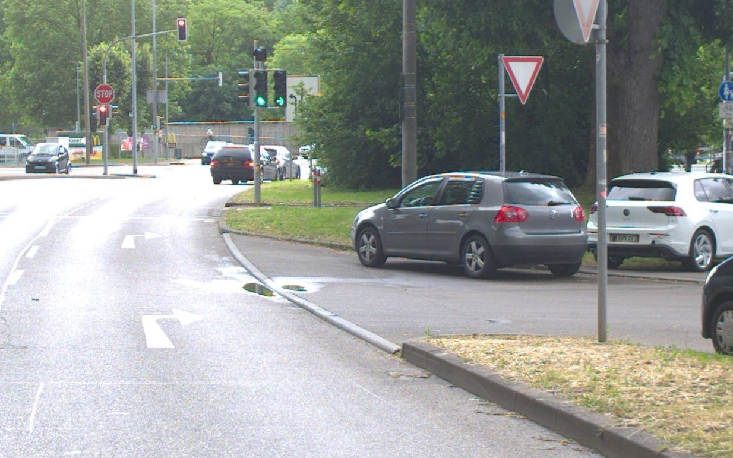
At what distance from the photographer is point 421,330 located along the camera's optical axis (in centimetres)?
2001

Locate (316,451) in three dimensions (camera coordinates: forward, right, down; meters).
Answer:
(11.69, -0.28, 1.27)

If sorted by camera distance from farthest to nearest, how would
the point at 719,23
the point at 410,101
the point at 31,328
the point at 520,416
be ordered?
the point at 410,101, the point at 719,23, the point at 31,328, the point at 520,416

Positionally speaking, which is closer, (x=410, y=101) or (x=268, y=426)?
(x=268, y=426)

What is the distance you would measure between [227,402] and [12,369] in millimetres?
2670

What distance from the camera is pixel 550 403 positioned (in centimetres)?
1304

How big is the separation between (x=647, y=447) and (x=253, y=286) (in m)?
16.3

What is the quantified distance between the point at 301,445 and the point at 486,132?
46.6 m

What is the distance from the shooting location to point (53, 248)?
1319 inches

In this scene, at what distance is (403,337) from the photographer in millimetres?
19347

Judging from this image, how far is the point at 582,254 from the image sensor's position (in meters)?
28.3

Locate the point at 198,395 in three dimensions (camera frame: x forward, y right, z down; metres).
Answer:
(14.53, -1.20, 1.18)

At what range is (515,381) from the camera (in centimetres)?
1430

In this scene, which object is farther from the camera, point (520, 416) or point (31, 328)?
point (31, 328)

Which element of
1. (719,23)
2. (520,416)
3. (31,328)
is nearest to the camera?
(520,416)

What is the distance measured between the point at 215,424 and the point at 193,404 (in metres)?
1.12

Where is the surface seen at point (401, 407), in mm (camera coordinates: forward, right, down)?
(14050, 241, 1217)

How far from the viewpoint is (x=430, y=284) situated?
2730 cm

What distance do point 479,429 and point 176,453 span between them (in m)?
2.18

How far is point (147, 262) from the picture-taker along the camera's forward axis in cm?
3099

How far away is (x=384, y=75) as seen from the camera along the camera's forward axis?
59.0 m

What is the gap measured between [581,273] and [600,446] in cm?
1761

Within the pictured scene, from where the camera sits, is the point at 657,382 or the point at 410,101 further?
the point at 410,101
